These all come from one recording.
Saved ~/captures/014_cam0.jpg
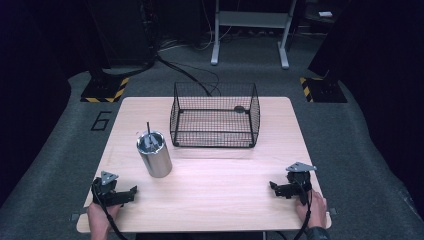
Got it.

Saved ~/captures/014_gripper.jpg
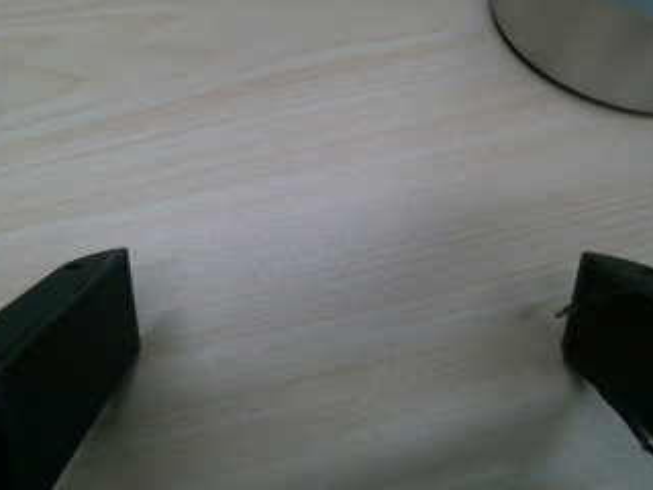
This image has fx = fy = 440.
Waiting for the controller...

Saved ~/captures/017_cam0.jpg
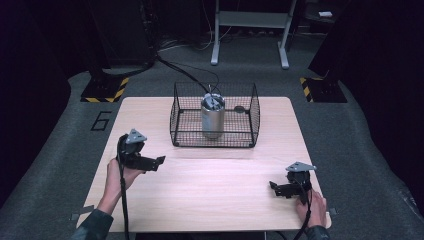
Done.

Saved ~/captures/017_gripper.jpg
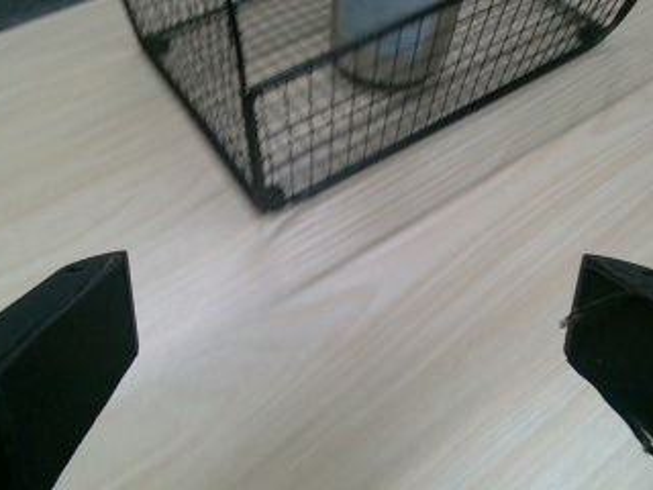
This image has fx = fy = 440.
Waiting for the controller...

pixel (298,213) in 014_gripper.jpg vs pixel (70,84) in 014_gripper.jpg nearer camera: pixel (298,213) in 014_gripper.jpg
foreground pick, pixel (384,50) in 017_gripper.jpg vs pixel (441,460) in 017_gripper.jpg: pixel (441,460) in 017_gripper.jpg
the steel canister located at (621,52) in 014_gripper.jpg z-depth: 5.2in
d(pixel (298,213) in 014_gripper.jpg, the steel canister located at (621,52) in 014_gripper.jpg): 4.2in
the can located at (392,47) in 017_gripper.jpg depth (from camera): 12.4in
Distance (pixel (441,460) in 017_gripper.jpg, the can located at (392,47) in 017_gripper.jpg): 10.4in
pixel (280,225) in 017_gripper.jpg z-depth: 11.6in
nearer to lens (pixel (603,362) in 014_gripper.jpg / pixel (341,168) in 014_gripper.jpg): pixel (603,362) in 014_gripper.jpg
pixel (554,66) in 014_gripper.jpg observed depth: 5.9in
